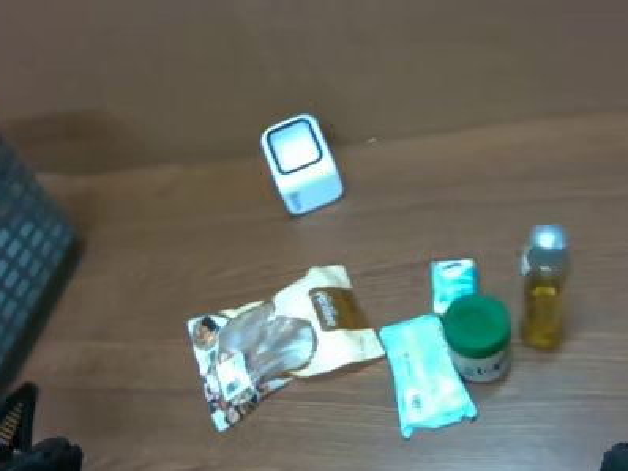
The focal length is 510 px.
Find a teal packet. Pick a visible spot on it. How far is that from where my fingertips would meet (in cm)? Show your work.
Where the fingertips would meet: at (353, 467), depth ≈ 9.5 cm
Teal packet: at (431, 394), depth ≈ 54.6 cm
Forward = object depth - fingertip depth = 54.6 - 9.5 = 45.1 cm
Right of the fingertips ≈ 8.2 cm
Down from the fingertips ≈ 8.8 cm
Total distance = √(forward² + right² + down²) = √(45.1² + 8.2² + 8.8²) = 46.7 cm
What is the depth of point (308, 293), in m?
0.65
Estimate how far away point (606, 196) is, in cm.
66.2
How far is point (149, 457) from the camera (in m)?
0.61
